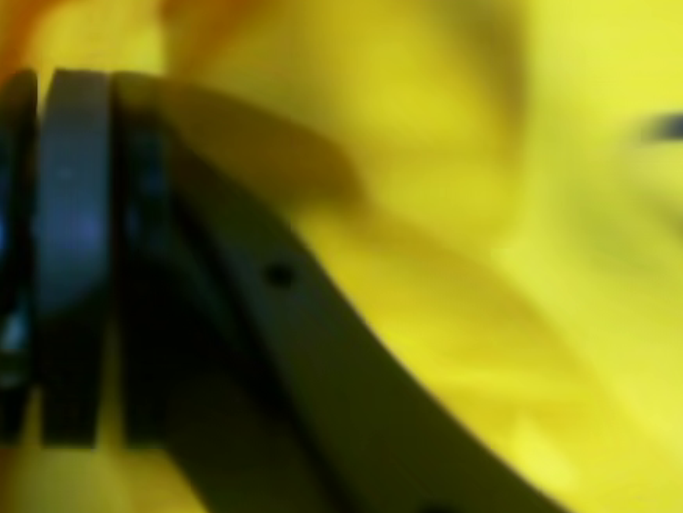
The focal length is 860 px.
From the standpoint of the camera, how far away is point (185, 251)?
88mm

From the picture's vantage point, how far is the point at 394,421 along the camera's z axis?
0.07m

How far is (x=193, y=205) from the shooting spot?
0.299ft

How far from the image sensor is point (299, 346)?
0.249 ft

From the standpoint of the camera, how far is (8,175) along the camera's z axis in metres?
0.09
